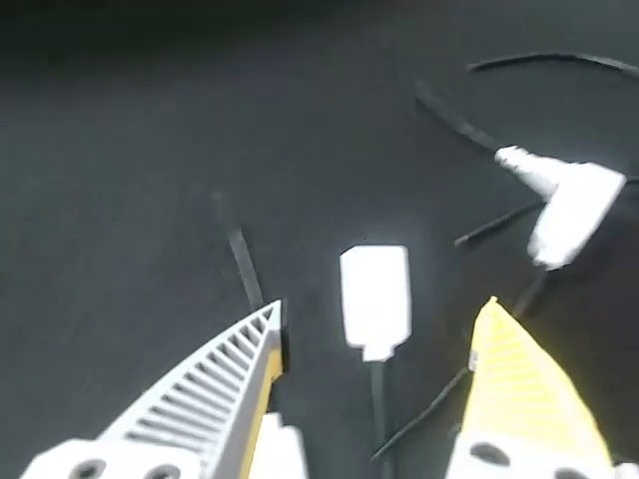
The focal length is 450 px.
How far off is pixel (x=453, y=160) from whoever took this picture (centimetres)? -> 27.3 cm
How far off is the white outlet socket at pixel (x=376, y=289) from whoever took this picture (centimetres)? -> 22.3 cm
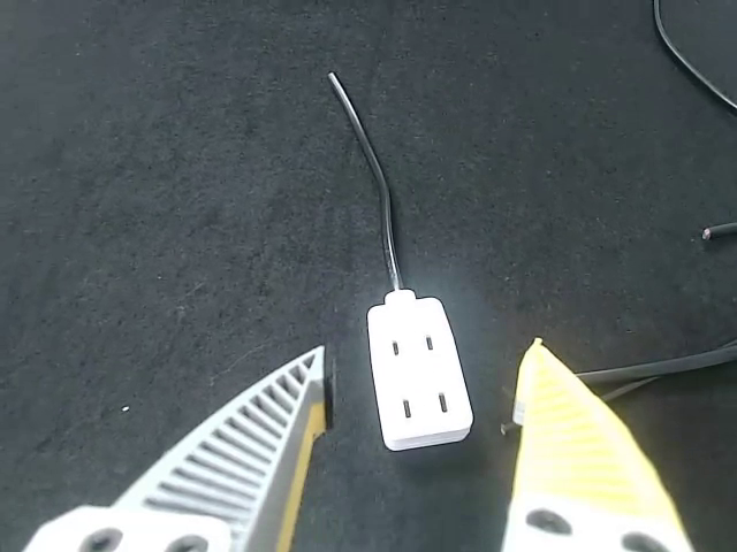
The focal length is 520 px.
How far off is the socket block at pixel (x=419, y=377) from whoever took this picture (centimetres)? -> 17.1 cm
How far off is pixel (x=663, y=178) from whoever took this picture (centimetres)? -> 22.7 cm
